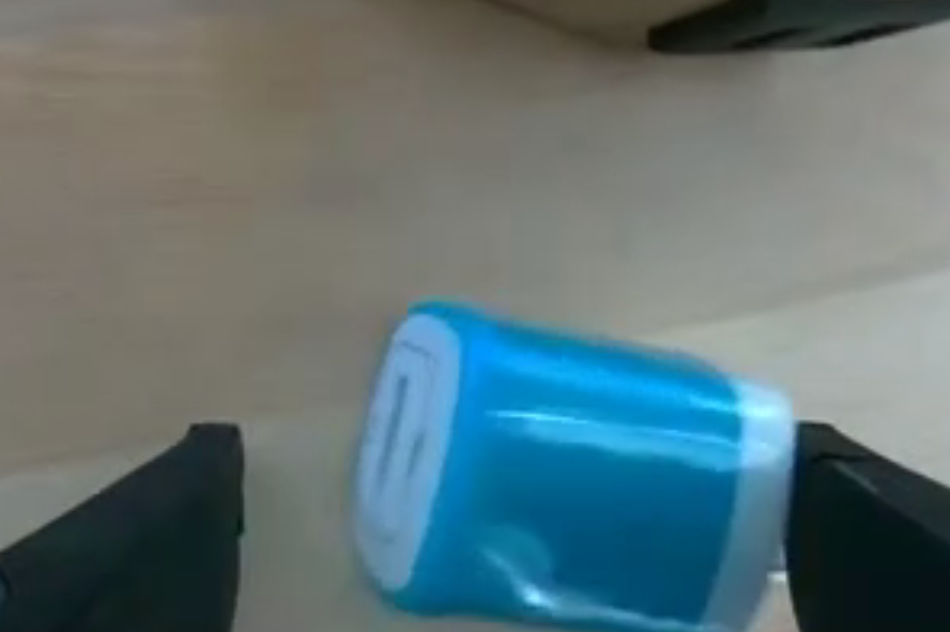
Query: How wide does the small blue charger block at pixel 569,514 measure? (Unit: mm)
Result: 26
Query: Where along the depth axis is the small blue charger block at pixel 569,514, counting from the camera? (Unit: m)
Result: 0.09
